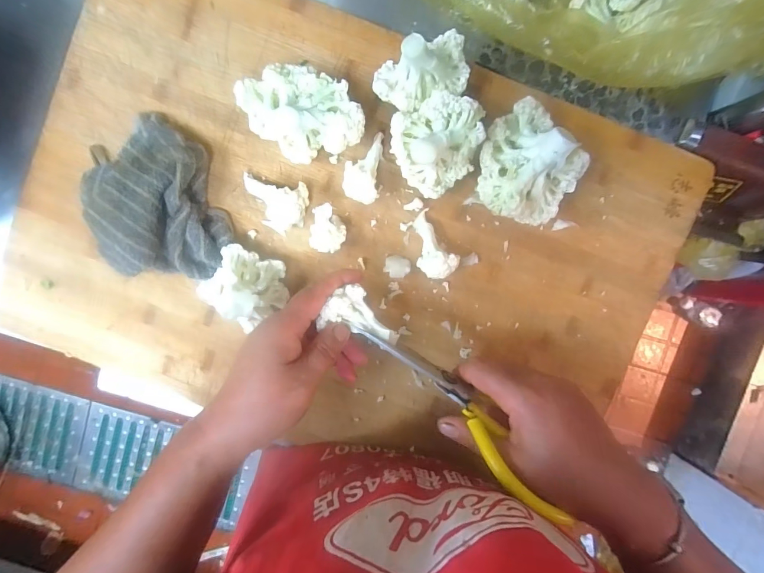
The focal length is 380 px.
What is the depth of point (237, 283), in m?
0.305
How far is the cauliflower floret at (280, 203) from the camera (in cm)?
34.3
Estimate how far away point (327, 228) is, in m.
0.324
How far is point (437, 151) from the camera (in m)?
0.293
